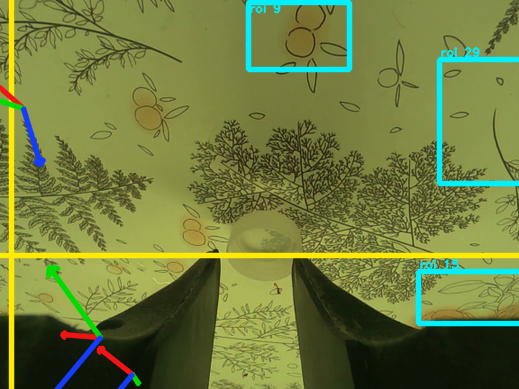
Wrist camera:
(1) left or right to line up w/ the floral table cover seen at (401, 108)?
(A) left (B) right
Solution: (B)
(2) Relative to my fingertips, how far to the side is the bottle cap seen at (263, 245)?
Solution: Right 0.4 centimetres
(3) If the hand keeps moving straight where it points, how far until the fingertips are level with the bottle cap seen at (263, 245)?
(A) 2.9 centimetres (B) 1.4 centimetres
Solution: (B)
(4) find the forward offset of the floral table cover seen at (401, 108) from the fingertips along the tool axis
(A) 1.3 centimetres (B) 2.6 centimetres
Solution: (B)
